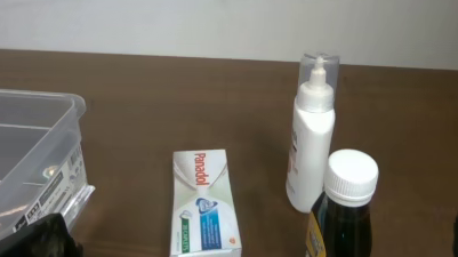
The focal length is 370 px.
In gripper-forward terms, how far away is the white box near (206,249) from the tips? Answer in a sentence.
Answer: To be level with the white box near (206,249), the gripper must still advance 123 millimetres.
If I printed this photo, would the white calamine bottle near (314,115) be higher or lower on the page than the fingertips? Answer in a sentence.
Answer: In the photo, the white calamine bottle near (314,115) appears higher than the fingertips.
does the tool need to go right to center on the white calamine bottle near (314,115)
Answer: yes
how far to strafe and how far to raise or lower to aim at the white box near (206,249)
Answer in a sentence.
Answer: The alignment correction needed for the white box near (206,249) in the gripper's frame is 30 millimetres left and 137 millimetres down.
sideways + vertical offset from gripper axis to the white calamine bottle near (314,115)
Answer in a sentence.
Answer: In gripper coordinates, pointing the fingers straight at the white calamine bottle near (314,115) calls for a shift of 51 millimetres right and 60 millimetres down.
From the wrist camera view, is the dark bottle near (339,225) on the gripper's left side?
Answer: no
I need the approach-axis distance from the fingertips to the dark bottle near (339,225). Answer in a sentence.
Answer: The approach depth from the fingertips to the dark bottle near (339,225) is about 94 millimetres.
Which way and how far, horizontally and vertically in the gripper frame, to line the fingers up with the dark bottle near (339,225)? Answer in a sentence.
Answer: To center the dark bottle near (339,225) on the tool axis, the gripper moves 54 millimetres right and 86 millimetres down.
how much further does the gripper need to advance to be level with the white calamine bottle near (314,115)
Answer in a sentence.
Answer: The axial distance from the jaws to the white calamine bottle near (314,115) is 183 millimetres.
